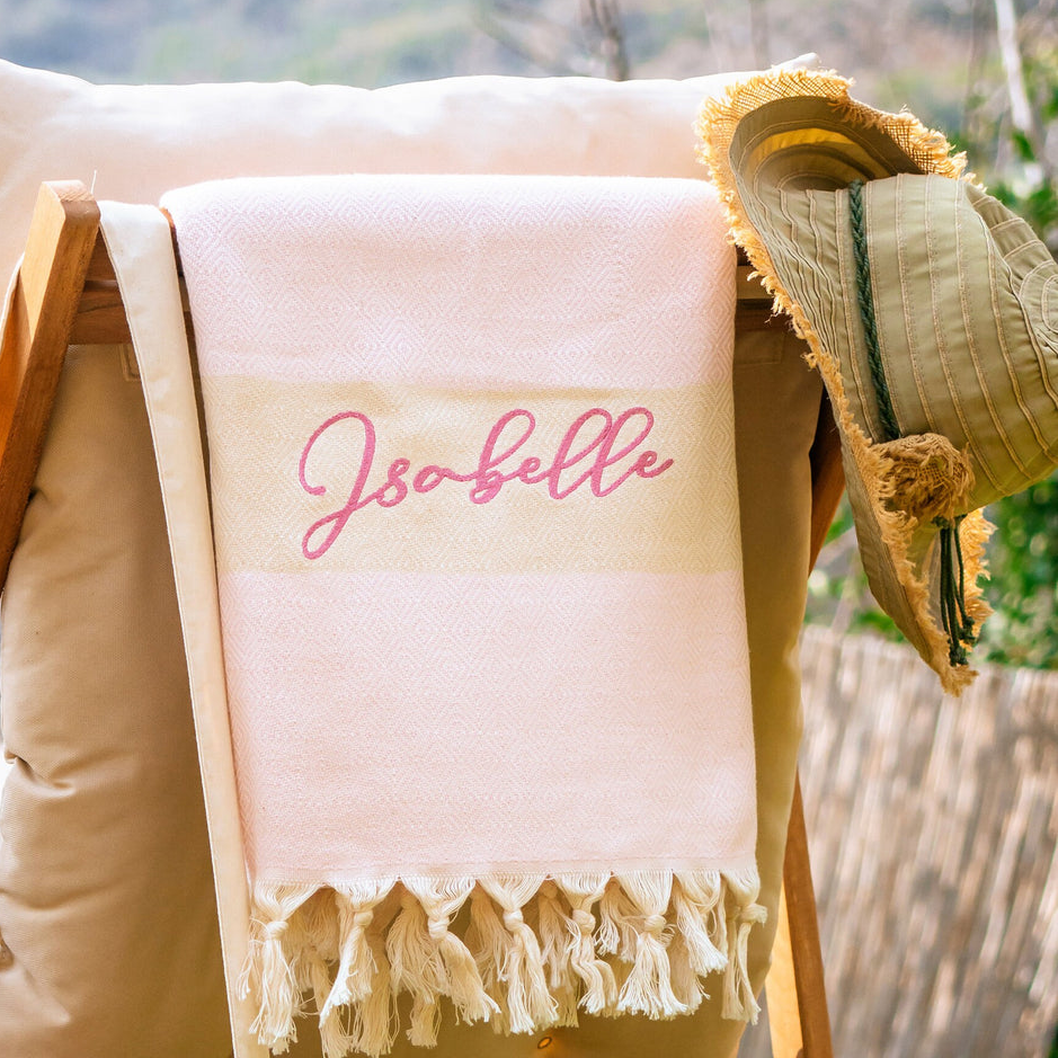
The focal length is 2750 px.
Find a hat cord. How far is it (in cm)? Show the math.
Pixel: (892, 430)
Edge pixels: (848, 186), (966, 664)
Span in pixels = √((966 - 848)² + (664 - 186)²) = 492 px
Real span ≈ 26.8 cm
Distance = focal length · real span / span in pixels = 2750 · 26.8 / 492 = 149.8 cm
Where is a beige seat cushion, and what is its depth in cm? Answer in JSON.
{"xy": [125, 728], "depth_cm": 149.9}
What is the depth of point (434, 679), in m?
1.460
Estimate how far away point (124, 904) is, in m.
1.522
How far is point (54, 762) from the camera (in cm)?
149.6
